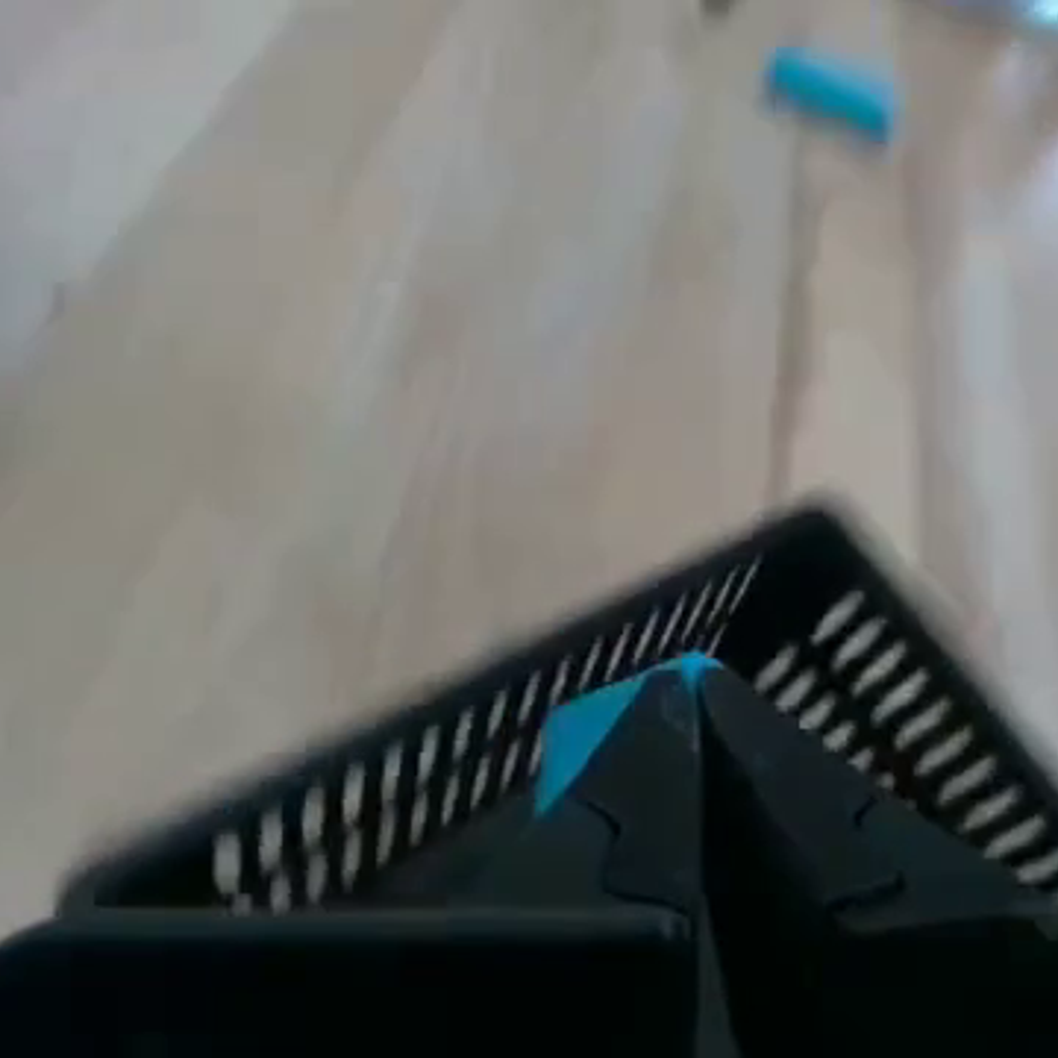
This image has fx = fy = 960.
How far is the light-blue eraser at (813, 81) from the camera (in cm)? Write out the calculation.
Actual span ≈ 5.3 cm
Endpoints: (771, 64), (891, 113)
Apparent span = √((891 − 771)² + (113 − 64)²) = 130 px
Depth = focal length × actual span / apparent span = 960 × 5.3 / 130 = 39.1 cm
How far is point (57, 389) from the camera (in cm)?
21.8
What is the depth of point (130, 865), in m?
0.126
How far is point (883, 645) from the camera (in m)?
0.190
